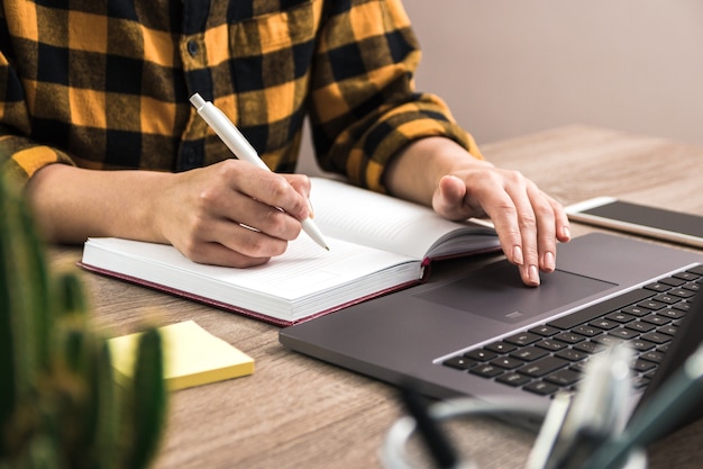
What distance separates the laptop key seen at <600, 309> from the camera? Measure in centimeters. A rough figure will do. about 91 centimeters
depth check: the white pen seen at <243, 150> vs the laptop keyboard, which is farther the white pen
Camera-to-open notebook seen at <307, 270> range? Measure in centimeters. A rough figure will do. about 96 centimeters
When you look at this photo, can you tell me which of the two, pixel <368, 292> or pixel <161, 72>, is positioned farther away from the camera that took it? pixel <161, 72>
